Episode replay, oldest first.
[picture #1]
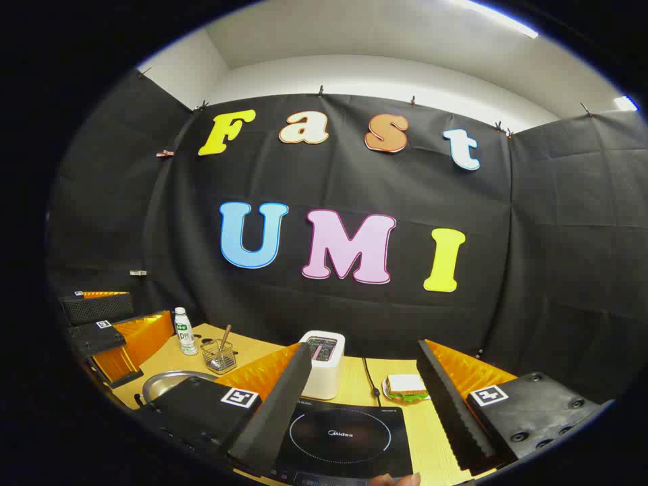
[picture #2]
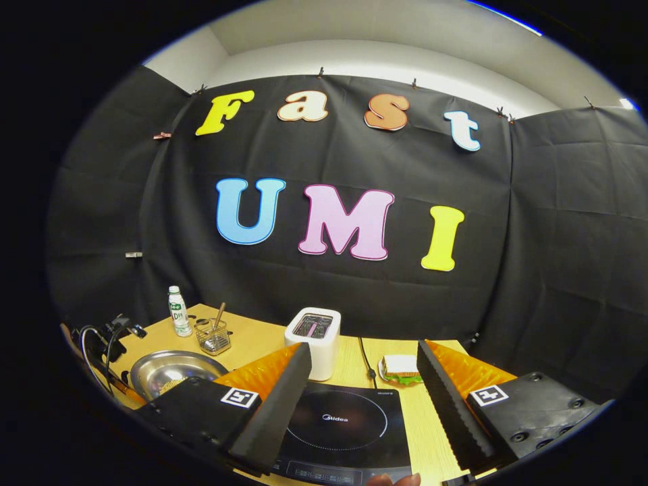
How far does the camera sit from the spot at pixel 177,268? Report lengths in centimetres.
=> approximately 96.6 centimeters
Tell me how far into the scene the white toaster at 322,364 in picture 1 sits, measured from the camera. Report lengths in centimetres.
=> approximately 47.1 centimeters
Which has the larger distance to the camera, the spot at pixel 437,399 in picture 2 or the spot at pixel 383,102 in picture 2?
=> the spot at pixel 383,102 in picture 2
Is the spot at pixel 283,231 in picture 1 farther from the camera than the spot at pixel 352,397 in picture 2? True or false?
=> true
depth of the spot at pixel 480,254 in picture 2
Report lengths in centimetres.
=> approximately 83.8 centimeters
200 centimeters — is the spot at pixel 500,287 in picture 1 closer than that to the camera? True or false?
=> true
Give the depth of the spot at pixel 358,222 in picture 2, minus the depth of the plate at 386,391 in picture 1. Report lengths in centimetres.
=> 42.2 centimeters
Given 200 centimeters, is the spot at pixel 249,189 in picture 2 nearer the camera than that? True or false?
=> true
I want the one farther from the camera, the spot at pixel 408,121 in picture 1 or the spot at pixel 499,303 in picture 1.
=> the spot at pixel 408,121 in picture 1
